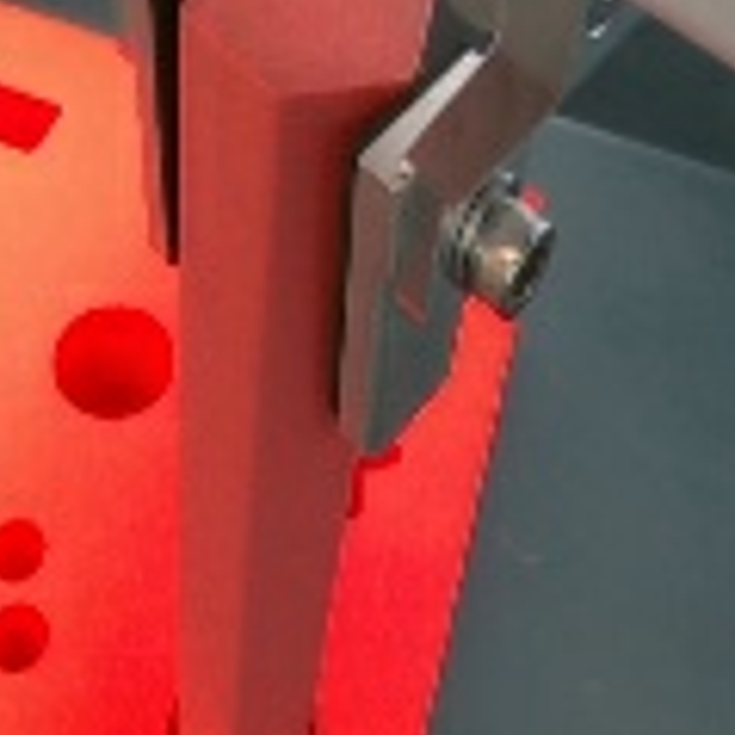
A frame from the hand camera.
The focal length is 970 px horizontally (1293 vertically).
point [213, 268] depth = 13cm
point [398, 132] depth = 12cm
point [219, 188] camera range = 13cm
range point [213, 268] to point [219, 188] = 1cm
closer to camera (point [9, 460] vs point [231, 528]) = Point [231, 528]
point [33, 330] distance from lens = 28cm
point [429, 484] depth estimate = 27cm
